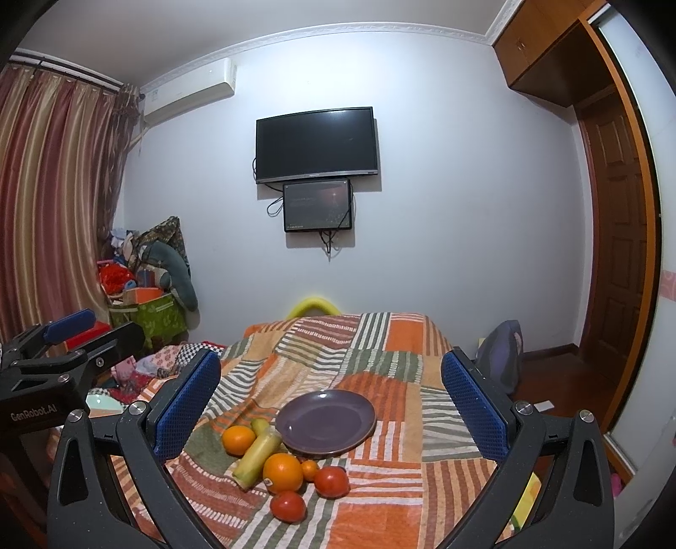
What distance separates the point at (520, 344) from the camera (m)? Leave out the unit.
1.22
Work out whether the point at (241, 462) or the point at (164, 213) is the more distant one.
point at (164, 213)
Depth reading at the point at (469, 474) (m)? Leave out the unit.
0.28
dist the point at (520, 344) to the point at (469, 474) (m)? Leave out the unit.
1.31
